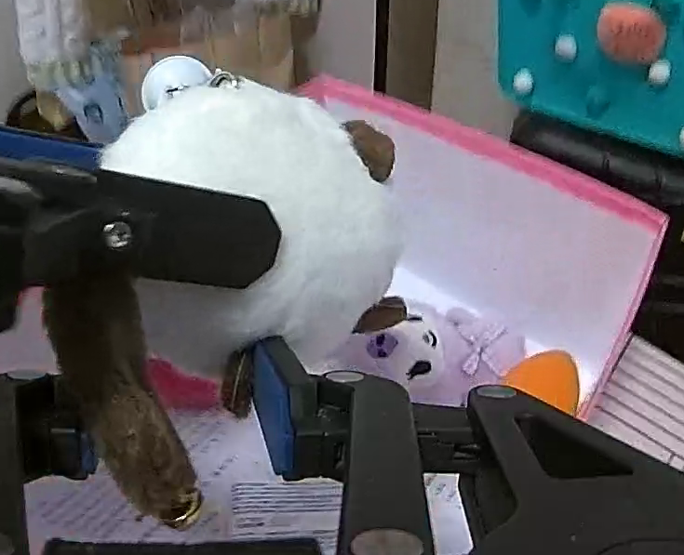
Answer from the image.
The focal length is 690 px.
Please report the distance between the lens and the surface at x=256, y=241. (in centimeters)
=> about 13.2 centimeters
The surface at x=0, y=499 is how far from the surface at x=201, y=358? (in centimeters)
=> about 8.1 centimeters
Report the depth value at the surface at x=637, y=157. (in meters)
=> about 0.811 meters
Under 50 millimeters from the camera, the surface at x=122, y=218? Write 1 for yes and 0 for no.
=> 0
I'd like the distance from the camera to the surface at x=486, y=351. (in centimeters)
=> about 34.5 centimeters
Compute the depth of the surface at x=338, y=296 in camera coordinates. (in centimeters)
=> about 15.6 centimeters
